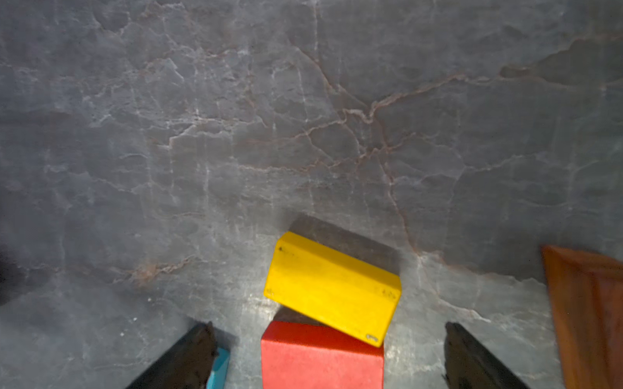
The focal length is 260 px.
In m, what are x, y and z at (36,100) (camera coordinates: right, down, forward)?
(-0.160, -0.051, 0.160)

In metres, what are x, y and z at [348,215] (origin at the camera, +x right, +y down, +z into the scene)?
(0.019, 0.009, 0.126)

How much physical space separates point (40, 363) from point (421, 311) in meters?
0.256

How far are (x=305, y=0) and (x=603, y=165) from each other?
5.56 inches

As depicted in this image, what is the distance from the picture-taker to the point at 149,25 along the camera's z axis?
0.137m

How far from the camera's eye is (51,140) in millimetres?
161

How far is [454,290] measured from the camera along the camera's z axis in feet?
0.390

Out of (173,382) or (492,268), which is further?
(492,268)

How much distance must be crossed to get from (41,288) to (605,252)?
312 mm

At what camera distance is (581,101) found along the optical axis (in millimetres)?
99

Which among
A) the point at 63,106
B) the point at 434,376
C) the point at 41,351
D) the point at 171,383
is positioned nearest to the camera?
the point at 171,383

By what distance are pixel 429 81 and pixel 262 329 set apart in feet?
0.472

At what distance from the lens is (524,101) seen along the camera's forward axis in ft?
0.339

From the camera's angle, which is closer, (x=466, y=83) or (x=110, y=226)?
(x=466, y=83)

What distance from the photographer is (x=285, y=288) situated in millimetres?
122

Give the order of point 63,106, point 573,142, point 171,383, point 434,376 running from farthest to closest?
point 63,106
point 434,376
point 573,142
point 171,383

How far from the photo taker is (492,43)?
103 millimetres

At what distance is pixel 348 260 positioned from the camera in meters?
0.122

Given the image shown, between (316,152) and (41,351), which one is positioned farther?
(41,351)

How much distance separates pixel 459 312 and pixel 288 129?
0.377ft

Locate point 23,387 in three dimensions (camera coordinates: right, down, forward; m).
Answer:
(-0.206, 0.129, 0.197)

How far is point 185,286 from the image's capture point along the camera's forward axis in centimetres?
15.4

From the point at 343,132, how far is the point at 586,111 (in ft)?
0.319
